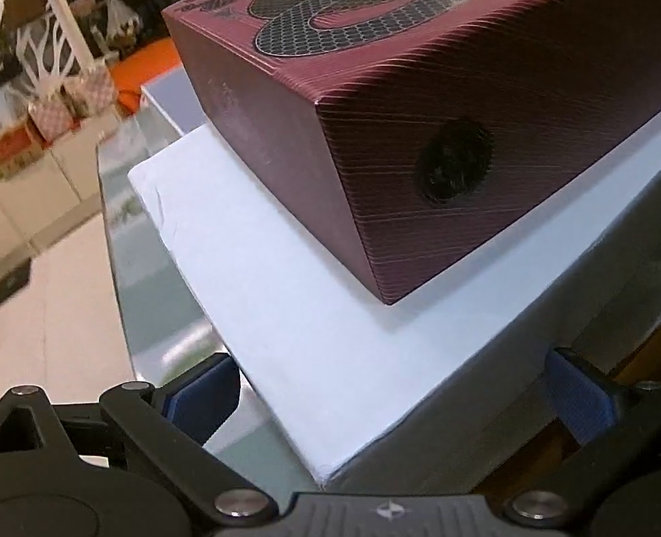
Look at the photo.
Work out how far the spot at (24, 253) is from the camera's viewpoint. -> about 231.1 cm
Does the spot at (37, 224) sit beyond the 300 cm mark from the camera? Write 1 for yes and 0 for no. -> 0
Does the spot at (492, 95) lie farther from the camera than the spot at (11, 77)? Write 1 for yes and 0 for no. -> 0
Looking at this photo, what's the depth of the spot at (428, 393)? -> about 11.3 cm
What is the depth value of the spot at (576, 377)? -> about 11.3 cm
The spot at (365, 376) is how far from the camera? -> about 12.0 cm
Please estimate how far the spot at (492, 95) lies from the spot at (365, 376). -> about 7.4 cm
